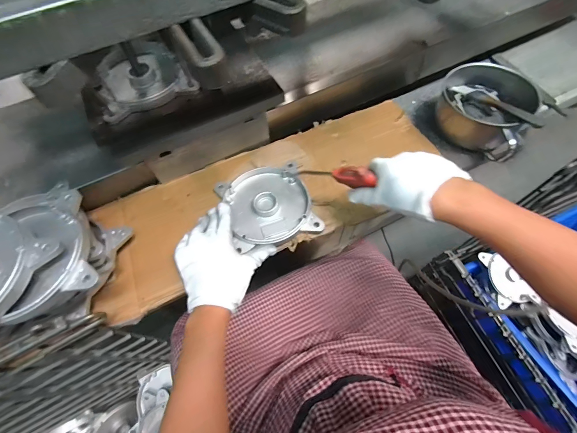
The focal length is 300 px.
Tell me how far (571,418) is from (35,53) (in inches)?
40.94

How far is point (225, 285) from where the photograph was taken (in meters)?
0.416

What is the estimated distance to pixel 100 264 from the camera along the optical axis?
0.399 meters

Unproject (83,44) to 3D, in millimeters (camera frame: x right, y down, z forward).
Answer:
(-181, -152, 266)

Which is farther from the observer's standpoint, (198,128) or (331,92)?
(331,92)

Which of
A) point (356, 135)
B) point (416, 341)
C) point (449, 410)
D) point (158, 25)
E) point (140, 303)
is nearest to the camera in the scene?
point (449, 410)

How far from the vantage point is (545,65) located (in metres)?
0.712

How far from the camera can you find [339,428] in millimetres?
361

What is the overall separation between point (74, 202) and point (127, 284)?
5.40 inches

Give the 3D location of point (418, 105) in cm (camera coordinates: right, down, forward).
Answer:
(26.0, -22.2, 60.0)

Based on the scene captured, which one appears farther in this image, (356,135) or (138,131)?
(356,135)

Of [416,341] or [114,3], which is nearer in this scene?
[114,3]

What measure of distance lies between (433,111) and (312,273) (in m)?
0.406

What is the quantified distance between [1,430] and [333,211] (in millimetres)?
657

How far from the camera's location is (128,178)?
49.1 cm

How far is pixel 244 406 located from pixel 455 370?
32.4 cm

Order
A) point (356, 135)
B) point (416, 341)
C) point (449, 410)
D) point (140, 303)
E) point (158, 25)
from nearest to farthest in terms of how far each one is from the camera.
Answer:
1. point (449, 410)
2. point (158, 25)
3. point (140, 303)
4. point (416, 341)
5. point (356, 135)

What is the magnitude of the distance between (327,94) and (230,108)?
22.5 cm

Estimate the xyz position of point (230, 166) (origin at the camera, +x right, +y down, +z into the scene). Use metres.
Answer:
(-0.105, -0.092, 0.548)

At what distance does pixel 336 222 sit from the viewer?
477 mm

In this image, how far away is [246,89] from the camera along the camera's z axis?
0.483 meters

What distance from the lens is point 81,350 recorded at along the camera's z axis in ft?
1.390

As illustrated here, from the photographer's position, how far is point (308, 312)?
61.2cm
